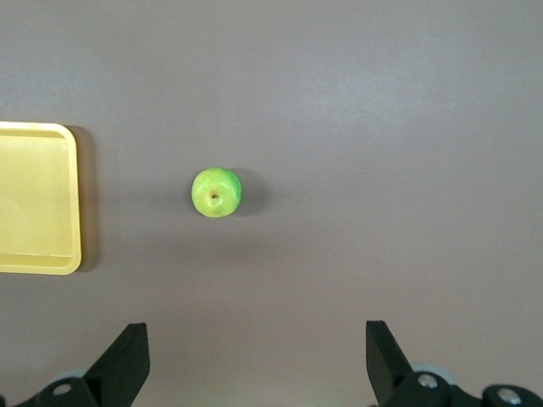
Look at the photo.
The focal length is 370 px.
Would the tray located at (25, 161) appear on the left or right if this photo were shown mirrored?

right

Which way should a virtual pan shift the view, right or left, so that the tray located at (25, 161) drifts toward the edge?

right

